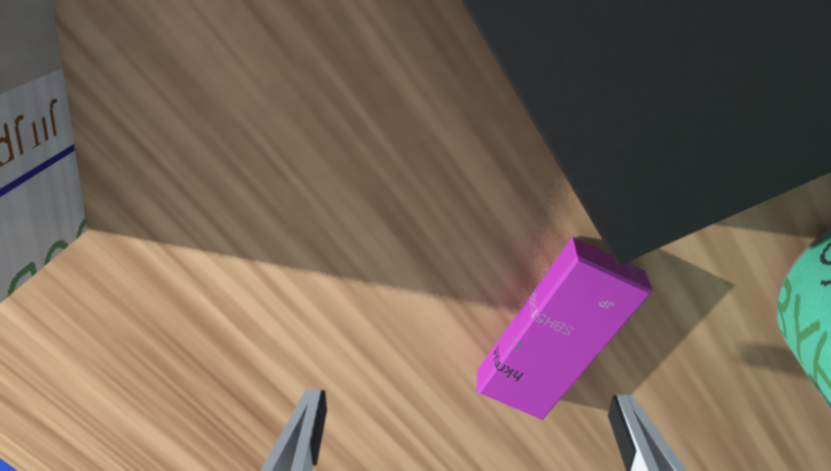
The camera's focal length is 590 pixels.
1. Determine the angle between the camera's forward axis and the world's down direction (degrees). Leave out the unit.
31
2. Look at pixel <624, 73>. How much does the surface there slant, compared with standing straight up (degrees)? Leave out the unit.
90
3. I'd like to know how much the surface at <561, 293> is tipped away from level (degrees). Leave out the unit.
1
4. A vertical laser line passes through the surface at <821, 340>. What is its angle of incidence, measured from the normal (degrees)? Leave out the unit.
90
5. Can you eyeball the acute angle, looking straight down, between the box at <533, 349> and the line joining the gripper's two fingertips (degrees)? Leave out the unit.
66
